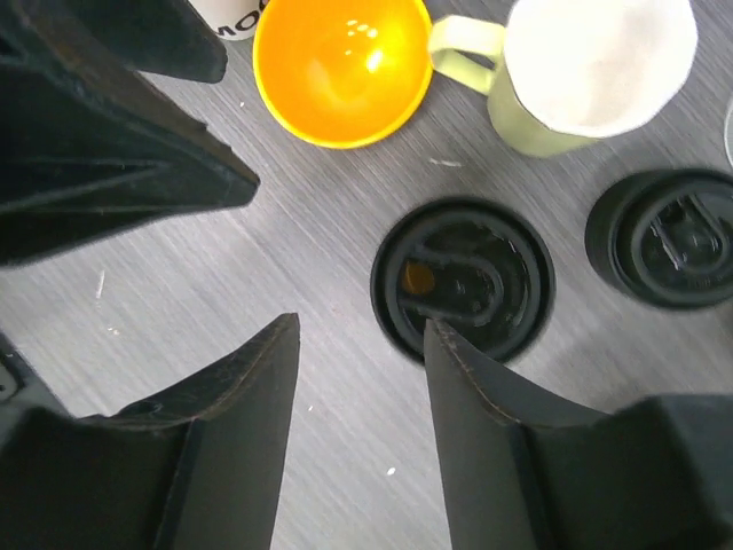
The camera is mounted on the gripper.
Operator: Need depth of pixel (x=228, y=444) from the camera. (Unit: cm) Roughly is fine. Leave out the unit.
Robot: 8
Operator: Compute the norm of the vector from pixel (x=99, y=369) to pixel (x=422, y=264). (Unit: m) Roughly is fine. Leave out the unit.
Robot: 0.31
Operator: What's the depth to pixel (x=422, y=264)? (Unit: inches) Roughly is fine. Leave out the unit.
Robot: 8
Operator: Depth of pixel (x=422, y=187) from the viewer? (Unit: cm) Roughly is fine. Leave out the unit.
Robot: 33
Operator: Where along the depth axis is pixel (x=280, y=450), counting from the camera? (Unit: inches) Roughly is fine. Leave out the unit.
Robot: 5
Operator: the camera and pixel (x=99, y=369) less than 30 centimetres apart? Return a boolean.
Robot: false
